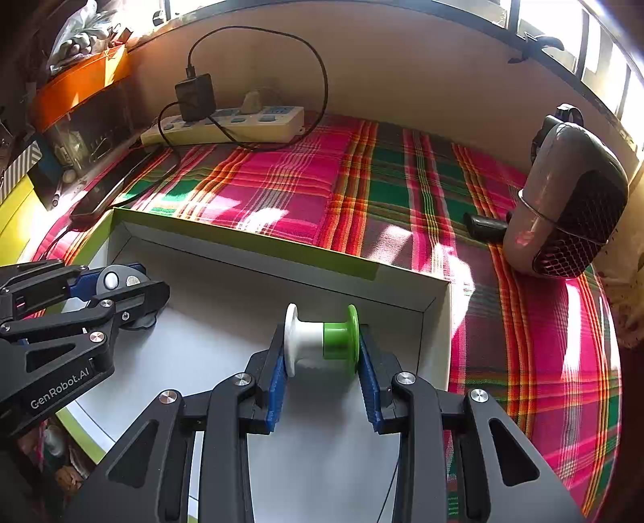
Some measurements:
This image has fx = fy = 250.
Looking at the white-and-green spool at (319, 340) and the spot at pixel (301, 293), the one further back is the spot at pixel (301, 293).
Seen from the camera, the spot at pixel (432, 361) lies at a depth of 102 mm.
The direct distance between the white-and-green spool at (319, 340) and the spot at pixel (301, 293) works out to 46 mm.
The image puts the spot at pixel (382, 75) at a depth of 259 mm.
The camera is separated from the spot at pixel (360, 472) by 88 mm.
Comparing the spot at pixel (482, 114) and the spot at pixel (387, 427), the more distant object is the spot at pixel (482, 114).
